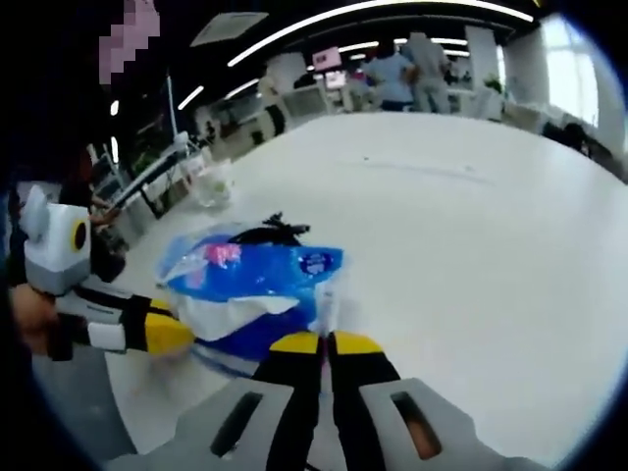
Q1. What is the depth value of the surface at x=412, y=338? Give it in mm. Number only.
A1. 133

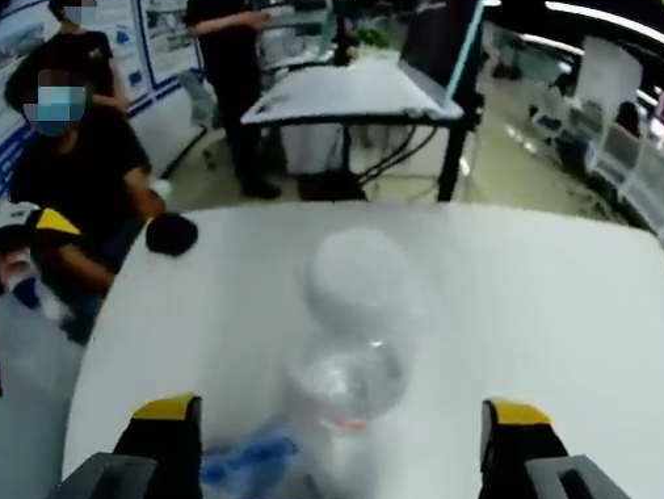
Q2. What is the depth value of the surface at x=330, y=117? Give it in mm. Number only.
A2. 301

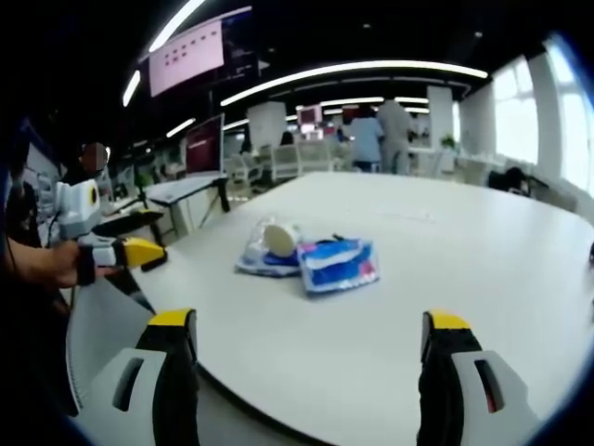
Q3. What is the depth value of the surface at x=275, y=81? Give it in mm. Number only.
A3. 3812

